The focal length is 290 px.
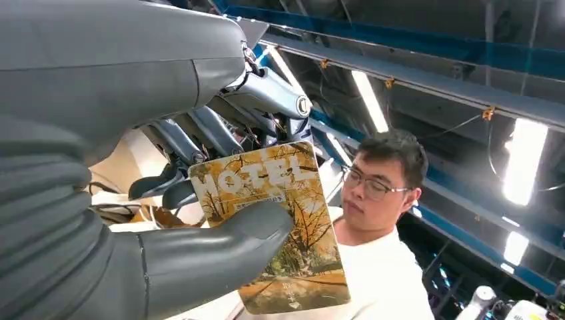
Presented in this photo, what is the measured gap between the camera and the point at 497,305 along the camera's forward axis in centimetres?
140.1
